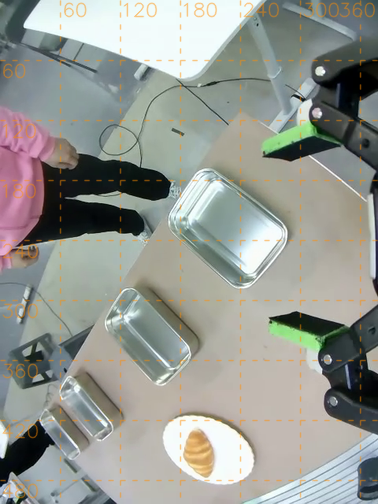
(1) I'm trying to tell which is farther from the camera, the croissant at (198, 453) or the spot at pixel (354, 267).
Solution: The croissant at (198, 453)
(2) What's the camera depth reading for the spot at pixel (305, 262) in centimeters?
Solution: About 44.0 centimetres
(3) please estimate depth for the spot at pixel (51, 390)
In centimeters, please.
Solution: About 229.0 centimetres
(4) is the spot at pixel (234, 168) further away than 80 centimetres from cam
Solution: No
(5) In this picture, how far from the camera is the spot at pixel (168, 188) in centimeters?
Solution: About 147.3 centimetres
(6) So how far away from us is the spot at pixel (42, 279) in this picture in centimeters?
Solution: About 216.4 centimetres
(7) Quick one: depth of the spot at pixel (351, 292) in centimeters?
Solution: About 41.0 centimetres
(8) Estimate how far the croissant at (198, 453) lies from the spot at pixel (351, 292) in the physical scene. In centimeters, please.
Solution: About 45.6 centimetres
